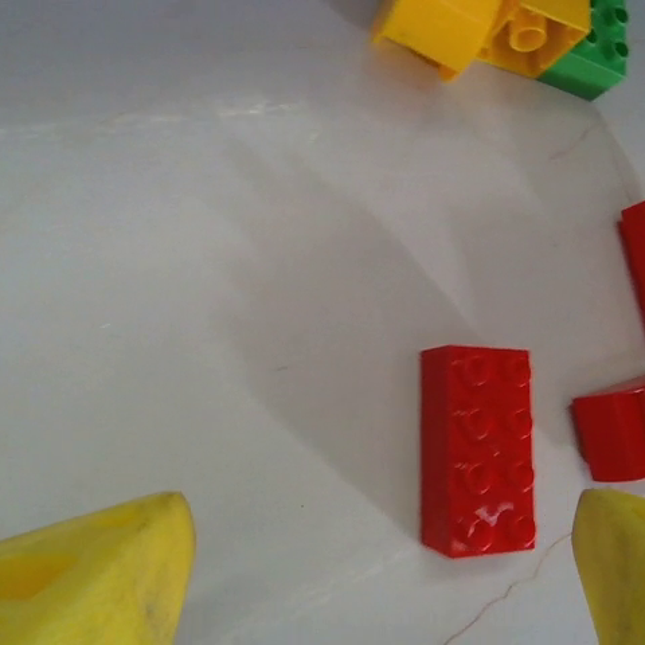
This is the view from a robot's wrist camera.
Which side of the green brick located at (593, 66) are the gripper jaws on in the image, right or left?
a. left
b. right
Answer: a.
If the robot picked up the green brick located at (593, 66), which horizontal direction would it need to carry it to reach the red lego located at (476, 402)?
a. right
b. left
Answer: b.
To put the green brick located at (593, 66) at the red lego located at (476, 402), which way in the frame must it move? Select up or down.
a. down
b. up
Answer: a.
Hey, if I nudge the gripper 30cm forward, are the fingertips going to end up past the green brick located at (593, 66)?
a. No
b. Yes
Answer: b.
